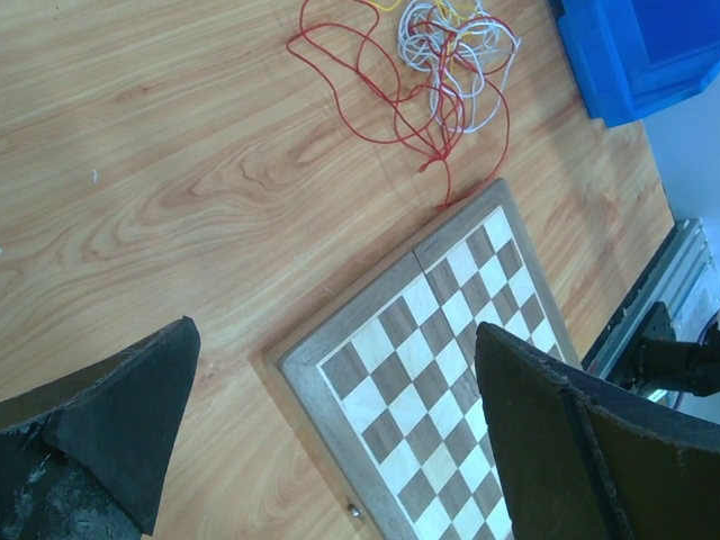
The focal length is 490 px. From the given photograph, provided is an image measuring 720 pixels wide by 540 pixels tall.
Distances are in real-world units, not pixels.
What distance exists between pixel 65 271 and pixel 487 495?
0.376 meters

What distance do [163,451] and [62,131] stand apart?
0.749 feet

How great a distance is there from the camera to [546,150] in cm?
55.6

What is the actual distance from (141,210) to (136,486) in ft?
0.734

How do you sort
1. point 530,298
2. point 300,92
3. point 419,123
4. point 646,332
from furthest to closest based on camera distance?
1. point 646,332
2. point 530,298
3. point 419,123
4. point 300,92

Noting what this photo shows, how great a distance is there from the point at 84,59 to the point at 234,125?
9.6cm

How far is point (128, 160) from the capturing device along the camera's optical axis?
0.944 ft

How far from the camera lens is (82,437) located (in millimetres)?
79

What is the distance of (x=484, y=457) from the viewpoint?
16.78 inches

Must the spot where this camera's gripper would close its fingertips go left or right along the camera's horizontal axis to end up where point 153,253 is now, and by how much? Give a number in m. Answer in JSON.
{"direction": "left", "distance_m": 0.119}

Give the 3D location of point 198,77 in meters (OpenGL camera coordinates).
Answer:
(-0.107, 0.128, -0.317)

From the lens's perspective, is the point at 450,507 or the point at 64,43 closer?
the point at 64,43

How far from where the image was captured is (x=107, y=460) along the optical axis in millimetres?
88

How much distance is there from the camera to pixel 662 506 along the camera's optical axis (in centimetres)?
6.6

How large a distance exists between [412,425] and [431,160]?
23.1cm

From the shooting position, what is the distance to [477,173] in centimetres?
48.3

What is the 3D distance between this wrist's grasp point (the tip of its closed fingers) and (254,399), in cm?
20.3

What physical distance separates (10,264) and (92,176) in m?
0.066

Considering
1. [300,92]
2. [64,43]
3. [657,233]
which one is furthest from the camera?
[657,233]

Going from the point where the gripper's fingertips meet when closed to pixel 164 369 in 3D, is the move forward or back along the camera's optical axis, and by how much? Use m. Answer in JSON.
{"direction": "back", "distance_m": 0.031}

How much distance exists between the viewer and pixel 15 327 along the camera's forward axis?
0.813 feet

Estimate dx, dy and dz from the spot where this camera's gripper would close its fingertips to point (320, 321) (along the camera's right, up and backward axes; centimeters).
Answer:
(-2.0, -1.7, -19.2)

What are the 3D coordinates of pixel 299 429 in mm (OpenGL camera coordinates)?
(-43, -114, -345)

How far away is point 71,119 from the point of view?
0.886 feet

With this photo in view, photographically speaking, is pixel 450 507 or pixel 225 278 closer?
pixel 225 278

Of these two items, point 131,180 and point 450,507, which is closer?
point 131,180

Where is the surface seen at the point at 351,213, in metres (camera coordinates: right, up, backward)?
(-0.007, 0.045, -0.387)
